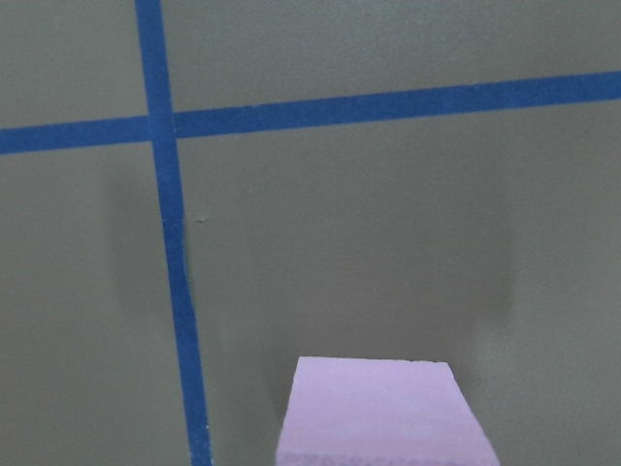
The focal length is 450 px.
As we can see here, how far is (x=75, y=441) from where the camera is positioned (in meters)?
0.205

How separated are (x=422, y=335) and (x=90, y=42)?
0.177 m

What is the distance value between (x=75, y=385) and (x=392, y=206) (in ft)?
0.528

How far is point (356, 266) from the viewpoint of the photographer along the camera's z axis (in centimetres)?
18.1

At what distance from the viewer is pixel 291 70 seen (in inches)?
6.76

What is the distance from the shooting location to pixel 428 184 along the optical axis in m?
0.174

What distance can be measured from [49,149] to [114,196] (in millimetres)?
33

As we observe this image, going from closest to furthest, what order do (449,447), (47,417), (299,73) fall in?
(449,447) < (299,73) < (47,417)

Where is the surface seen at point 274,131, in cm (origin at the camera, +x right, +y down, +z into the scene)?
(-1.4, -3.9, 17.6)

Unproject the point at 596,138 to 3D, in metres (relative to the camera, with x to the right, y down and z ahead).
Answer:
(0.107, -0.035, 0.167)

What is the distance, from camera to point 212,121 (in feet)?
0.581

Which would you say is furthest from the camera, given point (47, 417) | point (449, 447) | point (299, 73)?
point (47, 417)

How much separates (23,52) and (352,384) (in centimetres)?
18.3

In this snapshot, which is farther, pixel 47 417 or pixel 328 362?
pixel 47 417

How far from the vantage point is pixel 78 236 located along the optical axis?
0.189m

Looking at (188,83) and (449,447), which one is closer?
(449,447)

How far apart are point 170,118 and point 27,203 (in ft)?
0.238

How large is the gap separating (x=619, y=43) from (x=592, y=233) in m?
0.070

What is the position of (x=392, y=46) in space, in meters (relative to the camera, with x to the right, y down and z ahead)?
(0.031, -0.069, 0.167)

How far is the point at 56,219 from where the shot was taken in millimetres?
189

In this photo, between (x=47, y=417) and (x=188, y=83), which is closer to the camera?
(x=188, y=83)

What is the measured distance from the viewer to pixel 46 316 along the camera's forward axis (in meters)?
0.196

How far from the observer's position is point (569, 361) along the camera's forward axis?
0.180 m
